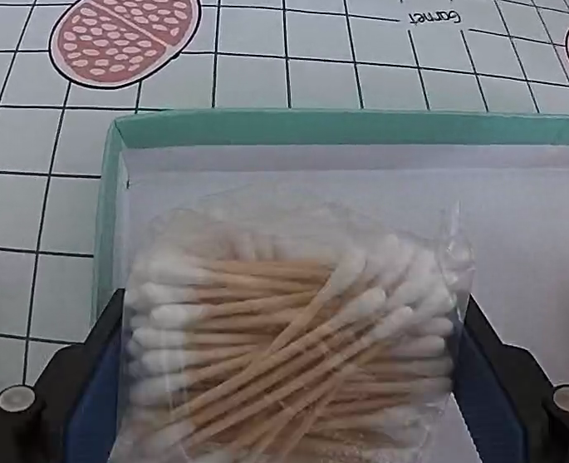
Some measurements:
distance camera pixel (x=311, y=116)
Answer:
Roughly 15.7 centimeters.
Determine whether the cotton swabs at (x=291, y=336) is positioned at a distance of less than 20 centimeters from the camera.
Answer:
Yes.
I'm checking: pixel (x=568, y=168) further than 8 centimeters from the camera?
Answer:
Yes.
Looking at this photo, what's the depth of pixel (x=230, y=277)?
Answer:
Roughly 10.4 centimeters.
